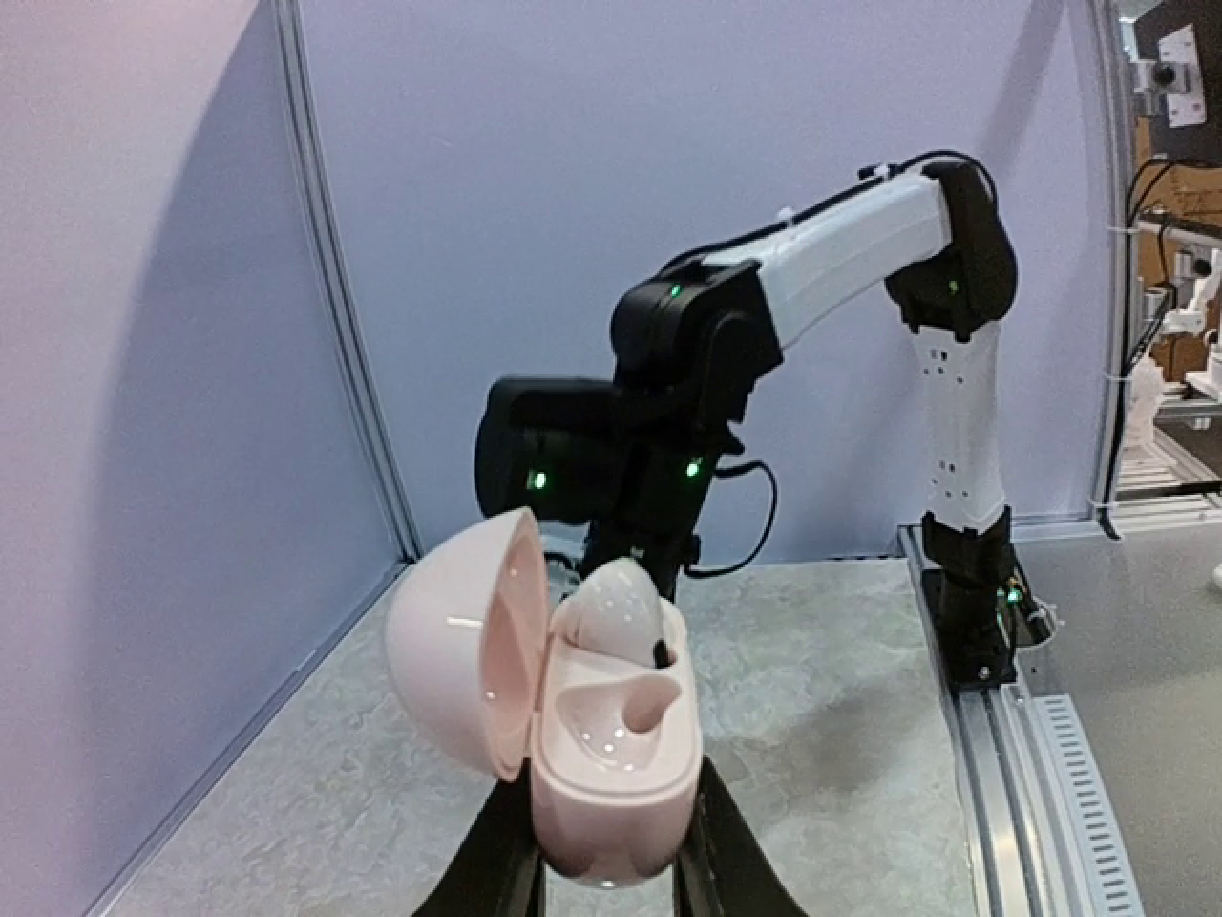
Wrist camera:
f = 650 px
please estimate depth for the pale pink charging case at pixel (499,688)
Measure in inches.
About 2.8 inches.
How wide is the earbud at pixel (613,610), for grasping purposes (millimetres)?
About 13 millimetres.
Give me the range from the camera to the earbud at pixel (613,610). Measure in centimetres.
About 8.7 centimetres.
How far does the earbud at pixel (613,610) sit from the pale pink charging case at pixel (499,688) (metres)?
About 0.022 metres.
